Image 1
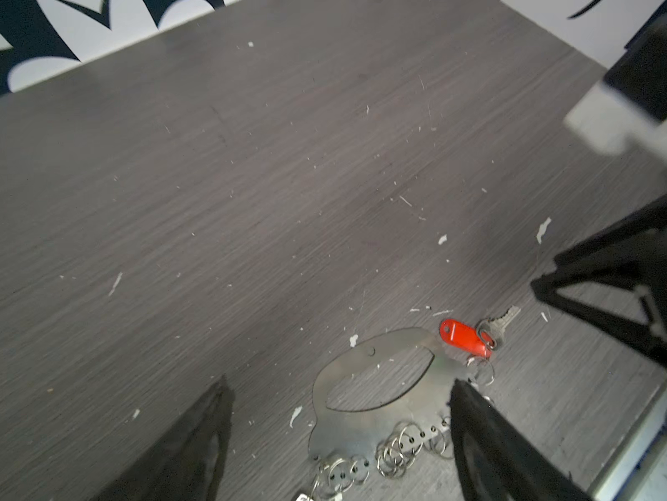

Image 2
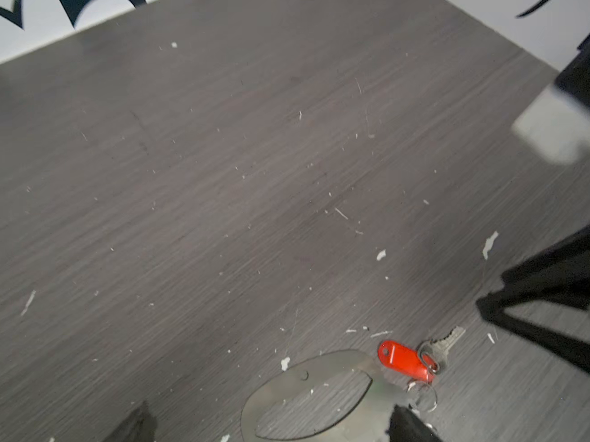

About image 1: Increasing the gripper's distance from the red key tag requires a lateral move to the left.
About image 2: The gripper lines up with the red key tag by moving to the right.
